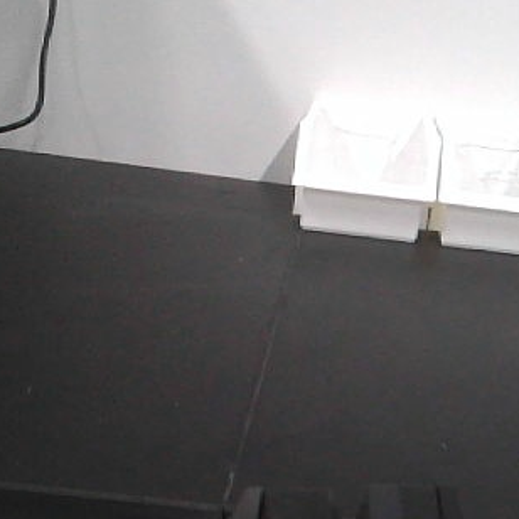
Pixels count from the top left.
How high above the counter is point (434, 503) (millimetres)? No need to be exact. 202 millimeters
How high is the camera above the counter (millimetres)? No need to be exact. 266 millimeters
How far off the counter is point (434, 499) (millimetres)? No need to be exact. 202 millimeters
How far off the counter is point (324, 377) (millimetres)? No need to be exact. 0 millimeters
